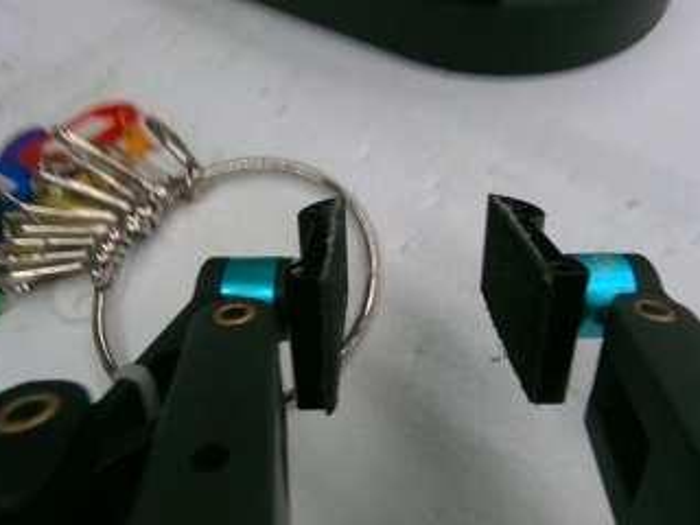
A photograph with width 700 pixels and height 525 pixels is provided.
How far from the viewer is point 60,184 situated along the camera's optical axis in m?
0.159

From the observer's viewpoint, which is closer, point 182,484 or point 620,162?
point 182,484

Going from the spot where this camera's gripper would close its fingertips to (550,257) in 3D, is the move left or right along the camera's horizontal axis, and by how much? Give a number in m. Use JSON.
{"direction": "right", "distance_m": 0.019}

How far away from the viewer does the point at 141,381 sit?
0.070 meters

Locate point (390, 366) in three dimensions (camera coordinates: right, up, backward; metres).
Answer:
(0.011, -0.028, -0.127)

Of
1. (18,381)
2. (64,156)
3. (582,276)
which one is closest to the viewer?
(582,276)

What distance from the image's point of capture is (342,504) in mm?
111

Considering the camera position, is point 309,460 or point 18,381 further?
point 18,381

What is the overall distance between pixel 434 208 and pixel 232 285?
8.6 centimetres

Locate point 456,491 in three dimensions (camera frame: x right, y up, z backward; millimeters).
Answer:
(25, -53, -109)

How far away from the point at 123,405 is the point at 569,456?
0.097 meters

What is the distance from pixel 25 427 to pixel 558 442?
0.107 meters

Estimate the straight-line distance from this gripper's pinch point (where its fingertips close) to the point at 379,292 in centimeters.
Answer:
2.9

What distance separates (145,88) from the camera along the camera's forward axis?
20.5cm

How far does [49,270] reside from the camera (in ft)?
0.498

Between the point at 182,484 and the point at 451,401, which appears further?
the point at 451,401

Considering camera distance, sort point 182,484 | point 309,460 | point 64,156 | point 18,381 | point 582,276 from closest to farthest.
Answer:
point 182,484 < point 582,276 < point 309,460 < point 18,381 < point 64,156

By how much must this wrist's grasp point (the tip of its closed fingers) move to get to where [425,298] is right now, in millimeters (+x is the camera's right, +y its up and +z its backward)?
(6, -4, -25)

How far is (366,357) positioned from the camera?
0.425 ft

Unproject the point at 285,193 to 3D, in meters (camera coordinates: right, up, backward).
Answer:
(-0.022, 0.024, -0.165)

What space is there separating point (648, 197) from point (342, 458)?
0.122 meters

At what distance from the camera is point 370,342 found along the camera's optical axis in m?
0.132

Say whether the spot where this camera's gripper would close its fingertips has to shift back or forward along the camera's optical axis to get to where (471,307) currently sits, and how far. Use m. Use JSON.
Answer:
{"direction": "forward", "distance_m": 0.022}

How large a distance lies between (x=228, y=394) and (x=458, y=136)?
0.137m

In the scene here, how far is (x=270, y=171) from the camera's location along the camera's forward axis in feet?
0.562

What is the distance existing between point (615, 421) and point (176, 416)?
0.063 m

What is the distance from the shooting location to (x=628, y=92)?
0.170m
